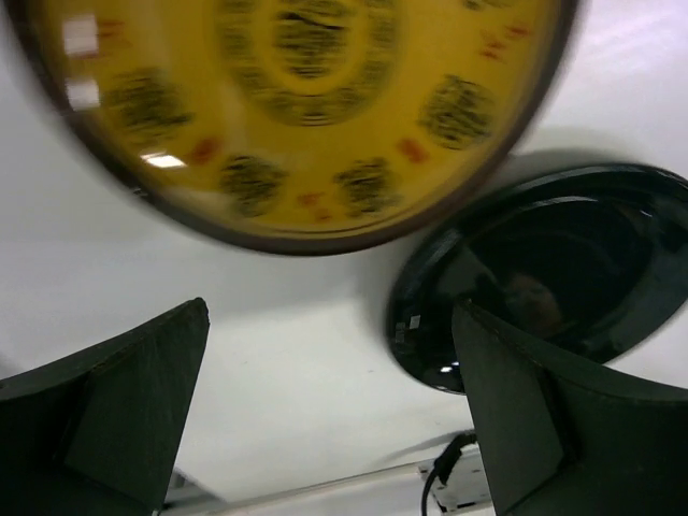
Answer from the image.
- Which sits further from the lens, pixel (x=481, y=65) or pixel (x=515, y=173)?
- pixel (x=515, y=173)
- If I'm looking through this camera, how far away is pixel (x=6, y=282)? Roughly is fine.
- approx. 18cm
- Going by depth from the camera, is pixel (x=562, y=274) the nearer one relative to pixel (x=382, y=405)? True or false?
- true
